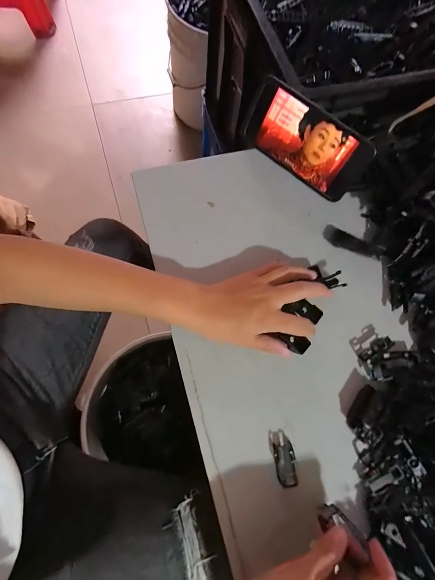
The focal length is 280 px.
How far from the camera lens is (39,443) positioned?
0.377 m

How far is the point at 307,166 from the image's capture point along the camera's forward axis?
0.381 meters

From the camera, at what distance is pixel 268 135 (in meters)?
0.384

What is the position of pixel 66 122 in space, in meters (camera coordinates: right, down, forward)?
(-0.642, -0.709, 1.201)

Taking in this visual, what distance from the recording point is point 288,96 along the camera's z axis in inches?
13.74

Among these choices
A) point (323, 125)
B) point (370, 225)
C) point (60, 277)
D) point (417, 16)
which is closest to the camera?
point (60, 277)

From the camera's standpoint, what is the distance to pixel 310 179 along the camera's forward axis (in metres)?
0.389

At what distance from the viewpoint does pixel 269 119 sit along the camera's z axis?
37.3cm

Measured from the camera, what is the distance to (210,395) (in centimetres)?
31.4

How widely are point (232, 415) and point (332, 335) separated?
150 millimetres

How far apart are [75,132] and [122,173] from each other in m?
0.302

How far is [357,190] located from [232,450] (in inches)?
14.80

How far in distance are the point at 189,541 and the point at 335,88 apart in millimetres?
600

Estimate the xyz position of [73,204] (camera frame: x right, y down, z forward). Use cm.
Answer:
(-58.5, -34.5, 114.7)

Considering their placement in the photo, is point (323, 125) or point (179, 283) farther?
point (323, 125)

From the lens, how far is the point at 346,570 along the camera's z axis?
24.9 cm

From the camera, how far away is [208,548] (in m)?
0.359

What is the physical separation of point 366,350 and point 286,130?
0.969 ft

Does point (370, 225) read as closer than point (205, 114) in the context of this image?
Yes

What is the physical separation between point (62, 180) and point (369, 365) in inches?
49.24

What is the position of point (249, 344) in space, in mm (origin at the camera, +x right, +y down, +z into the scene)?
(34, 58, 304)

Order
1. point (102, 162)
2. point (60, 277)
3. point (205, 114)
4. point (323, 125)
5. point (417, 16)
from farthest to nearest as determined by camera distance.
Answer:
point (102, 162)
point (205, 114)
point (417, 16)
point (323, 125)
point (60, 277)
